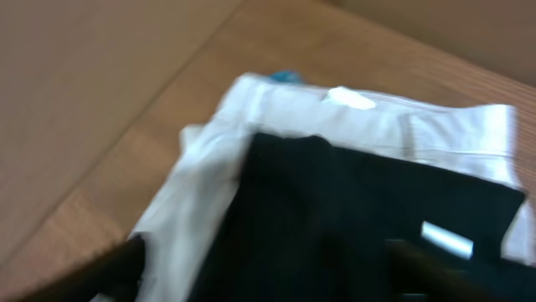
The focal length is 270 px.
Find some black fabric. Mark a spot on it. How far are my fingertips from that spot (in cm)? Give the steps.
Where the fingertips would meet: at (265, 248), depth ≈ 9.5 cm
Black fabric: at (328, 200), depth ≈ 15.2 cm
Ahead = object depth - fingertip depth = 15.2 - 9.5 = 5.7 cm
Right of the fingertips ≈ 3.4 cm
Down from the fingertips ≈ -0.7 cm
Distance = √(ahead² + right² + down²) = √(5.7² + 3.4² + (-0.7)²) = 6.7 cm
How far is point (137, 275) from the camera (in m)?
0.089
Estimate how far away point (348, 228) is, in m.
0.143
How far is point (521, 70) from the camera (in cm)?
30.2
